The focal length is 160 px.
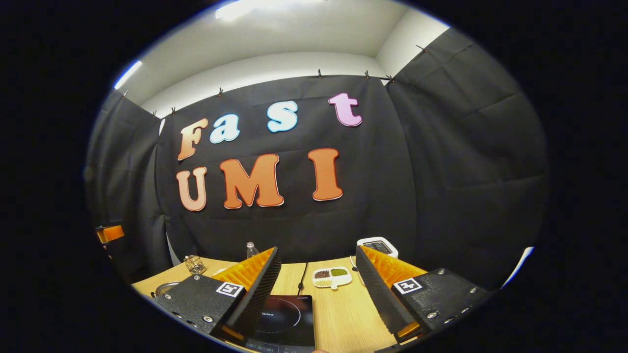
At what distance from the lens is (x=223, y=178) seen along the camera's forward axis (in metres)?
0.805

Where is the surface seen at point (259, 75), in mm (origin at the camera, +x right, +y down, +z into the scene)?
(-450, -965, 918)

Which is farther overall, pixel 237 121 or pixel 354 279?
pixel 237 121

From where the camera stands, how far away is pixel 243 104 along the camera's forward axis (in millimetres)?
854

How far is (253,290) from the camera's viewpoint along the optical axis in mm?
68

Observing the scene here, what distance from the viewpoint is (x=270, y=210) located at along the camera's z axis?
0.825 metres

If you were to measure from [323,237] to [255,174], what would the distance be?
55.3 cm

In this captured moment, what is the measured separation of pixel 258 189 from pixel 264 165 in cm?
15.3

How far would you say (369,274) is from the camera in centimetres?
9.6

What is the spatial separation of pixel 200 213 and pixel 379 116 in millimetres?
1359

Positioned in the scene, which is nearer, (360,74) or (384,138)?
(384,138)

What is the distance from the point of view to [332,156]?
0.838m

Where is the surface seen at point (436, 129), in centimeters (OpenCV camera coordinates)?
(68.2, -32.4, 62.9)

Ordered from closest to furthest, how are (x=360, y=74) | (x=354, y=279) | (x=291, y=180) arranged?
(x=354, y=279) < (x=291, y=180) < (x=360, y=74)

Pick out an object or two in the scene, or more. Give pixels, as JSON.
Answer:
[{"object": "wooden desk", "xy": [343, 314]}, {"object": "flat black induction cooktop", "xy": [287, 318]}]

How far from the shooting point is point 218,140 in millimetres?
821

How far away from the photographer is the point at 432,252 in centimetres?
65.2

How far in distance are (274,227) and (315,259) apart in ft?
1.098
